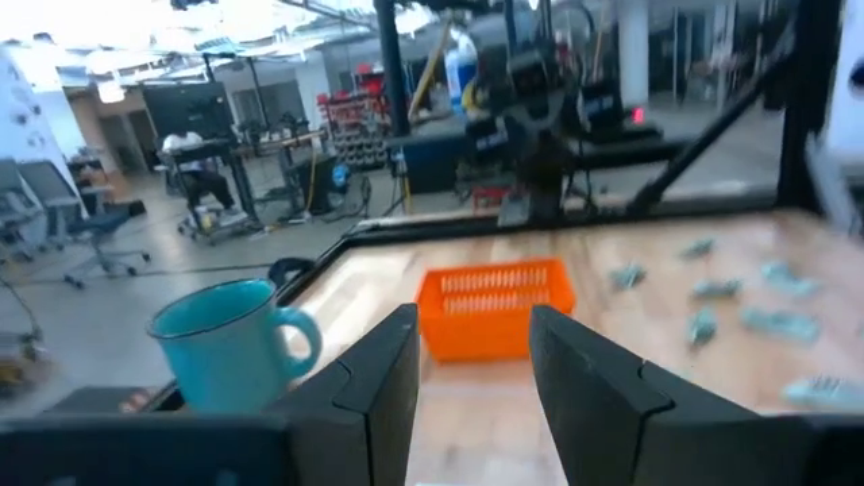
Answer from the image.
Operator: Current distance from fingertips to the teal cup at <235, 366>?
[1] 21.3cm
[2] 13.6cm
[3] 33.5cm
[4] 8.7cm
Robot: 3
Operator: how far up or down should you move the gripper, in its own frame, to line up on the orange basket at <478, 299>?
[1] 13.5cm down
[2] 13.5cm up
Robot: 1
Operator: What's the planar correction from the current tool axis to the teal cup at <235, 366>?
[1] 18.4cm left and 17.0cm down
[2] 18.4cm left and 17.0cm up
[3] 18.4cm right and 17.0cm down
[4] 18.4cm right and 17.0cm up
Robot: 1
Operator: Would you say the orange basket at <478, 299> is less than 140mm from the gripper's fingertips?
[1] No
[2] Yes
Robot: 1
